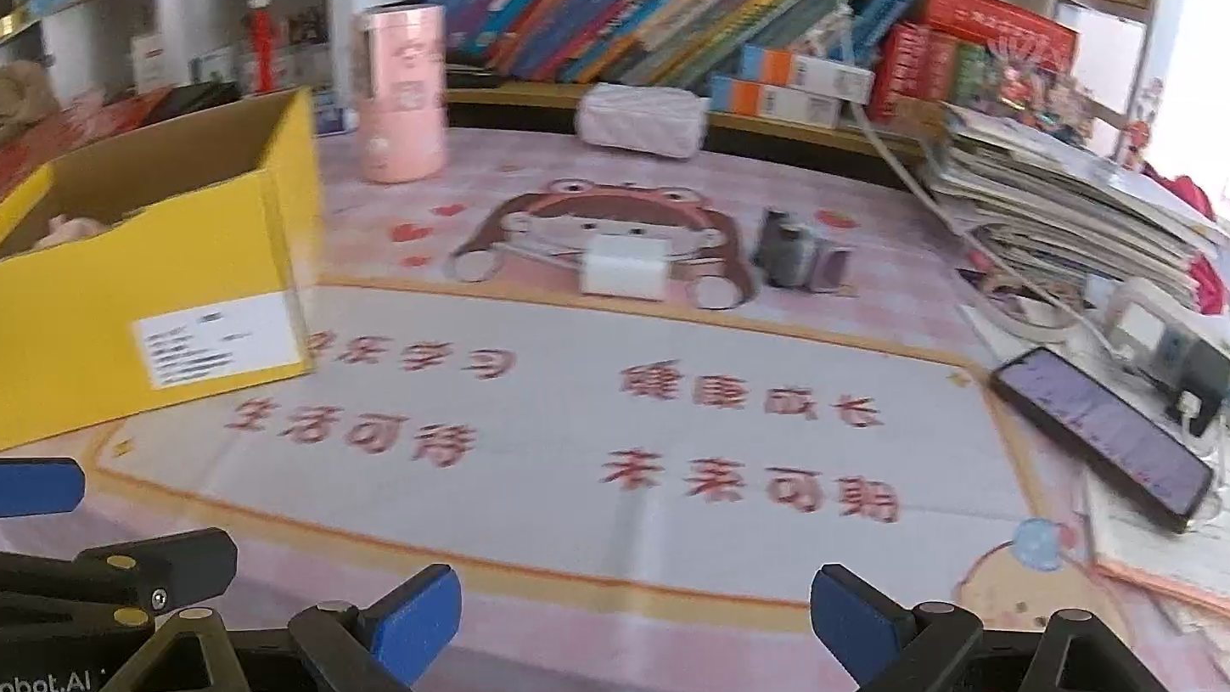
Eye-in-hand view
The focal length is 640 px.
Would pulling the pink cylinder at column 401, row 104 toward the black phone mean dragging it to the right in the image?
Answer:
yes
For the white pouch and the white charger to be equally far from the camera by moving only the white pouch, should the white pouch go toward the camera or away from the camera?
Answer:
toward the camera
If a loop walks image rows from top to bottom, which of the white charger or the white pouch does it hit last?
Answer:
the white charger
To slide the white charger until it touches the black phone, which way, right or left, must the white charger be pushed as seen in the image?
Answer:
right
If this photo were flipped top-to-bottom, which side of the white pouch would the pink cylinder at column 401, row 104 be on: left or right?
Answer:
left
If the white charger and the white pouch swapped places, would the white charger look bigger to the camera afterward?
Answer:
no
